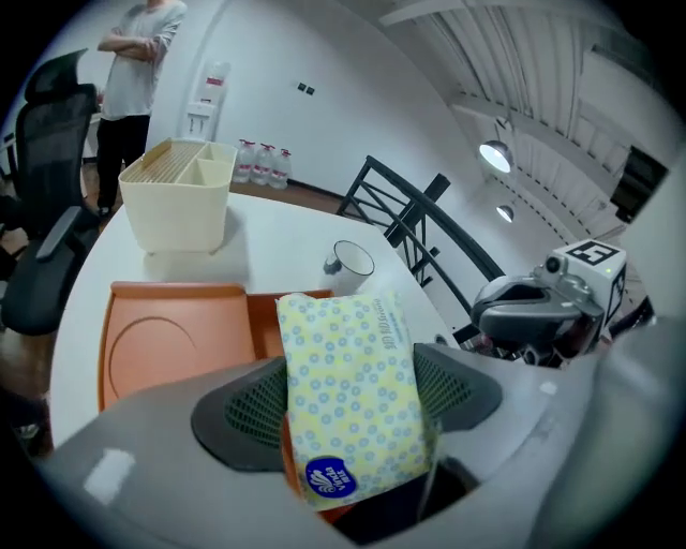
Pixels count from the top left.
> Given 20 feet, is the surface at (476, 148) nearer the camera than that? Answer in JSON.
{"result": true}
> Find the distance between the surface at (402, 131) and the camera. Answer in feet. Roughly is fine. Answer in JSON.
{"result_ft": 7}
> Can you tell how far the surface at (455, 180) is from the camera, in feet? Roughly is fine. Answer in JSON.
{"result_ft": 10}
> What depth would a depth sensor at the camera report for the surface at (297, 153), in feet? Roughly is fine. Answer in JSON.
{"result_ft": 6}
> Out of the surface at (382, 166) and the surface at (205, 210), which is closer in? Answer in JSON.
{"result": "surface at (205, 210)"}
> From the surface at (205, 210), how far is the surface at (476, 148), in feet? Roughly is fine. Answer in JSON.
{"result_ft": 15}
